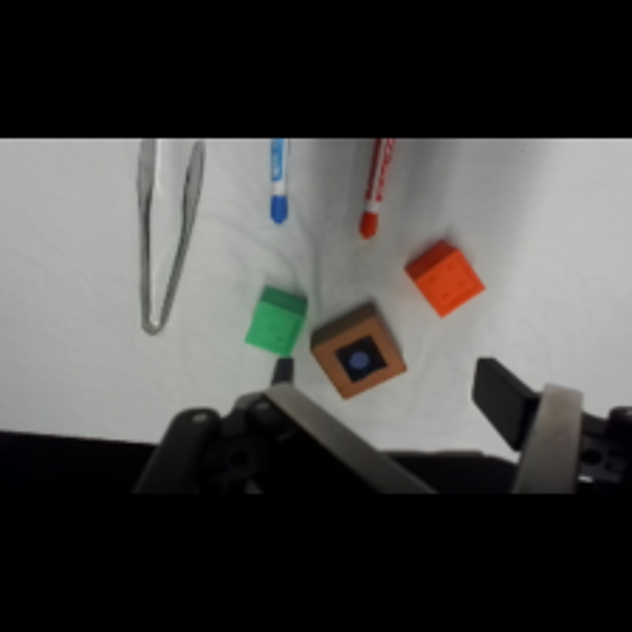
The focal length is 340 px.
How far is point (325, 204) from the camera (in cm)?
38.7
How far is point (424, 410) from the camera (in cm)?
49.2
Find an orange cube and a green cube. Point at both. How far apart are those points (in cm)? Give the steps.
Orange cube: at (444, 277), depth ≈ 37.0 cm
Green cube: at (277, 320), depth ≈ 40.5 cm
Gap in the image plane ≈ 19.0 cm
Depth gap = 40.5 − 37.0 = 3.5 cm
Distance = √(gap in the image plane² + depth gap²) = √(19.0² + 3.5²) = 19.3 cm
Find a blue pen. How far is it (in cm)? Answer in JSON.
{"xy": [277, 184], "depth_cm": 36.8}
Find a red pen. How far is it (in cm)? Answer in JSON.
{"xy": [373, 190], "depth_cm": 36.4}
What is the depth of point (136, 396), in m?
0.49
